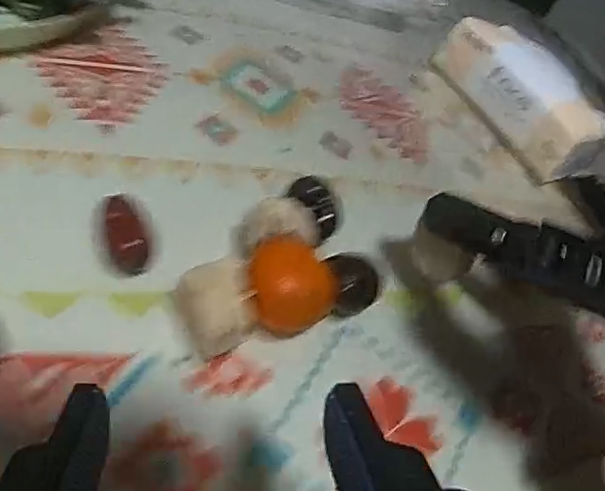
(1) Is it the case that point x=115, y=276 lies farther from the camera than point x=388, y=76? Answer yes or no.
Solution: no
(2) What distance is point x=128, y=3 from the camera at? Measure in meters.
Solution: 0.318 m
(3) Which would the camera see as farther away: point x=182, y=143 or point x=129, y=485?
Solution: point x=182, y=143
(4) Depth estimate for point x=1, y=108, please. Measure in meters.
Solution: 0.219 m
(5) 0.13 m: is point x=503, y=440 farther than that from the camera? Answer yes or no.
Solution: yes
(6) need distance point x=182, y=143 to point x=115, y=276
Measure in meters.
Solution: 0.086 m
